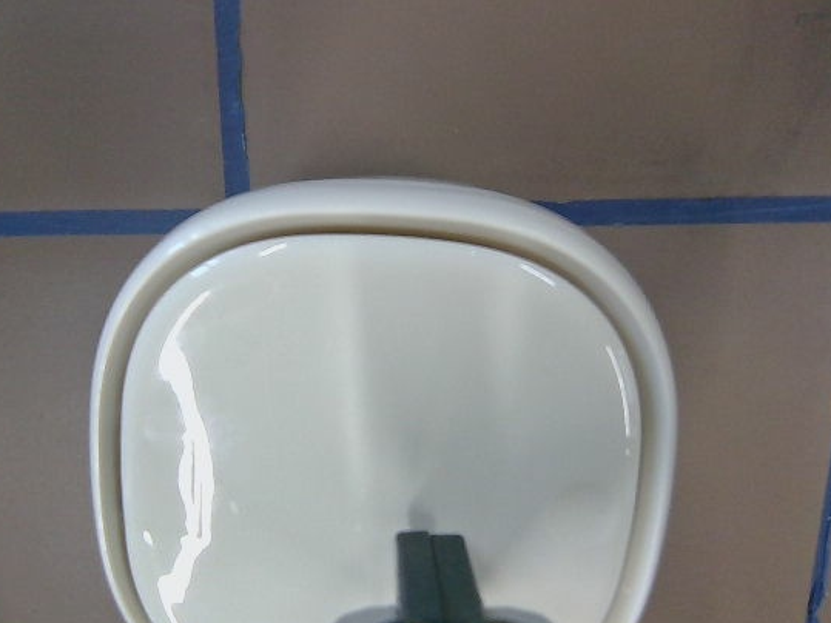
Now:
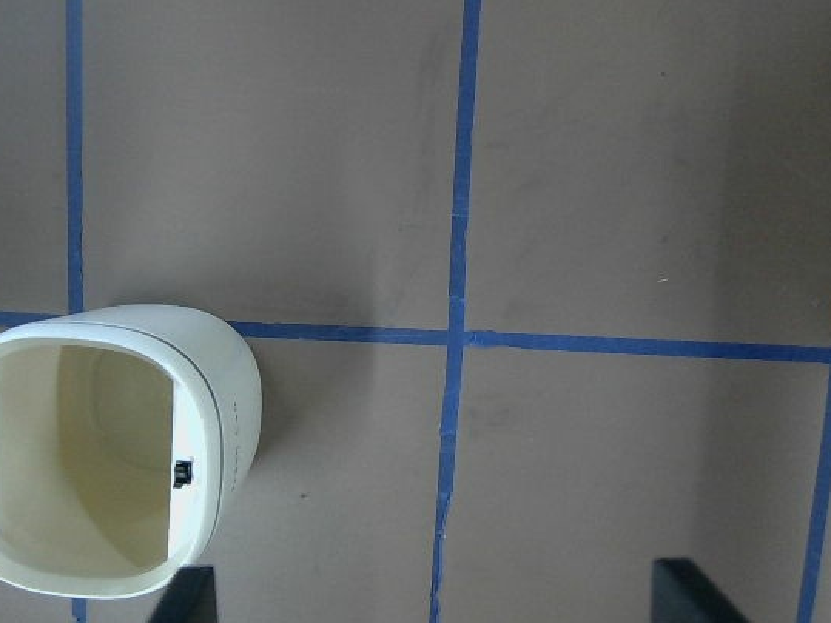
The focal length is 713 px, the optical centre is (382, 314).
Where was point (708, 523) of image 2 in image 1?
out of view
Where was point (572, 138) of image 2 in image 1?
out of view
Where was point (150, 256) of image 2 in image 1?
[358, 100]
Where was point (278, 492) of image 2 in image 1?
hidden
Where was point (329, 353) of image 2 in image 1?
[662, 246]
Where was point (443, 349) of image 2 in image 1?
out of view
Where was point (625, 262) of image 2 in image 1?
out of view
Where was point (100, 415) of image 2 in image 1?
hidden
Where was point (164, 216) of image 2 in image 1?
[381, 27]
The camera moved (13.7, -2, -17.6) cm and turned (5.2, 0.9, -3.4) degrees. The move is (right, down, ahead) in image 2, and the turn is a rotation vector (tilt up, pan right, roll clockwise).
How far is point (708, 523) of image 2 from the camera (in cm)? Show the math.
Match in image 1: out of view, so can't triangulate
Depth by eye ≈ 45.4 cm
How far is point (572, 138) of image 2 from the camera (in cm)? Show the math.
Match in image 1: out of view, so can't triangulate
Depth by eye ≈ 42.6 cm
